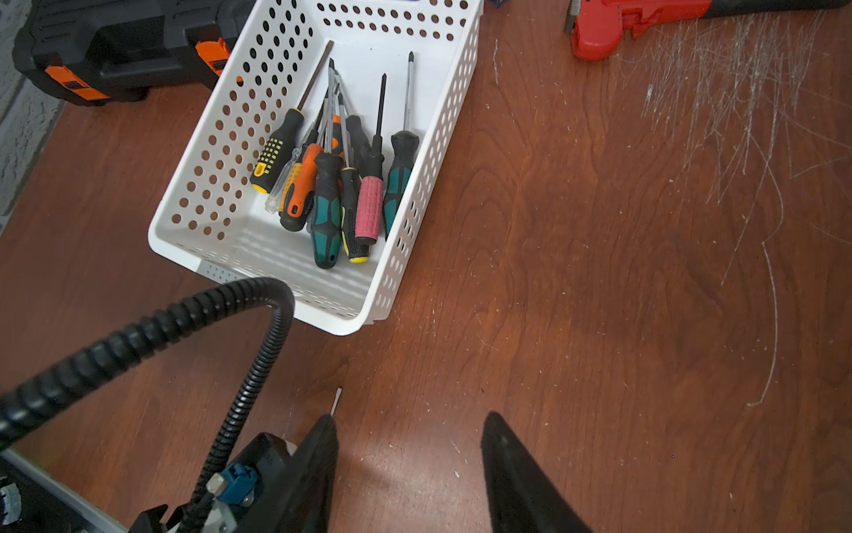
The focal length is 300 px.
left or right to line up w/ the white perforated plastic bin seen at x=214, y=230? Left.
How much does the wrist need to advance for the fingertips to be even with the screwdriver seen at x=404, y=139? Report lengths in m. Round it. Approximately 0.24 metres.
left/right + up/down from the gripper's centerline to the screwdriver seen at x=404, y=139
Report lengths in m. Round it. Left by 0.00 metres, then up by 0.06 metres.
Along the line the hand is pointing, how far ahead of the fingertips does the white perforated plastic bin lie? Report lengths in m. Round it. Approximately 0.22 metres.
